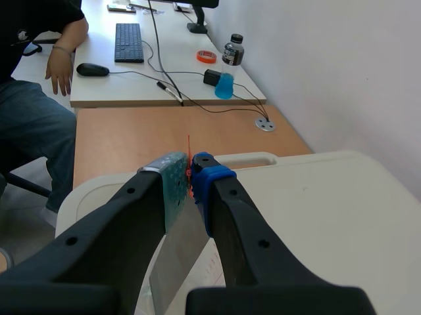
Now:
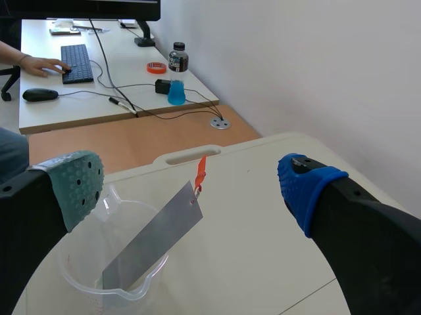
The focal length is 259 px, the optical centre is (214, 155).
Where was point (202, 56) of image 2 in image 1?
[255, 51]
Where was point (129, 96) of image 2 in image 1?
[177, 83]
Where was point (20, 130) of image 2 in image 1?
[70, 102]
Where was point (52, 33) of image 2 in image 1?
[109, 9]
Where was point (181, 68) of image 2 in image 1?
[235, 62]
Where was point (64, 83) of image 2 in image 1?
[115, 60]
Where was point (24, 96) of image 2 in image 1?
[77, 70]
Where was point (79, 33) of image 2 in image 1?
[135, 12]
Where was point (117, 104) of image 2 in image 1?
[164, 89]
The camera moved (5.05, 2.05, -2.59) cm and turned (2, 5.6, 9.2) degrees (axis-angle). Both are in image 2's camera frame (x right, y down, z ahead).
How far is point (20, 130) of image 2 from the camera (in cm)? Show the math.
Same point in image 1: (70, 102)
Lens distortion: too large to triangulate
Depth ≈ 77.4 cm
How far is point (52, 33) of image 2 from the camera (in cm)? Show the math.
Same point in image 1: (109, 9)
Lens distortion: small
Corrected for the turn = (109, 9) rotated by (-2, -5.6, -9.2) degrees = (58, 35)
Parallax in x = 58 - 52 = 6 px, too small to triangulate
Depth ≈ 137.3 cm
